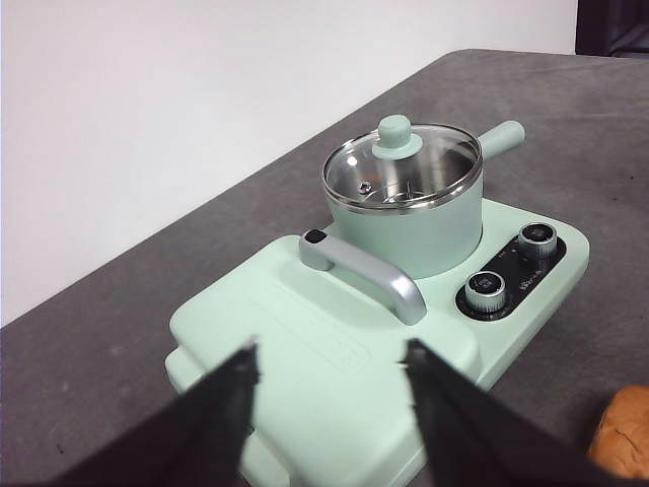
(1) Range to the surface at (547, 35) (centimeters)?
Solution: 137.6 cm
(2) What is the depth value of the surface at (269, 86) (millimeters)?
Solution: 803 mm
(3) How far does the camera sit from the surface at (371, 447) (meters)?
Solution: 0.296 m
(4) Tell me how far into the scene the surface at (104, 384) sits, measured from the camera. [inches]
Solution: 20.2 in
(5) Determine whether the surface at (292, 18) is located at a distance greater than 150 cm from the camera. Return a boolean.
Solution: false
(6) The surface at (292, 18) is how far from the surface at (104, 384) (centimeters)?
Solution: 63.4 cm
